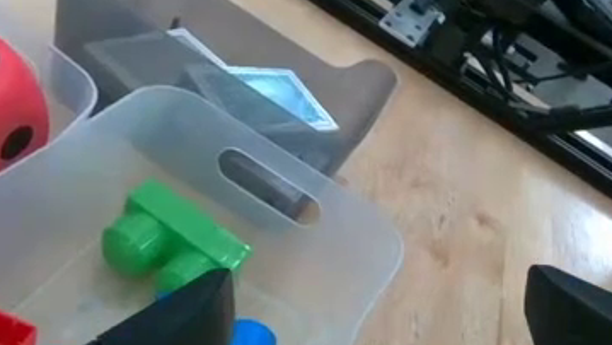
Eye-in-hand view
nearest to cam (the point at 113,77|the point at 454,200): The point at 113,77
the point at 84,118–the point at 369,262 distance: 13.8 centimeters
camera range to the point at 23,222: 21.3 centimeters
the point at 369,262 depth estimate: 25.9 centimeters
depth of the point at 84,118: 21.8 centimeters
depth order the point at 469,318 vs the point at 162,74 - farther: The point at 469,318
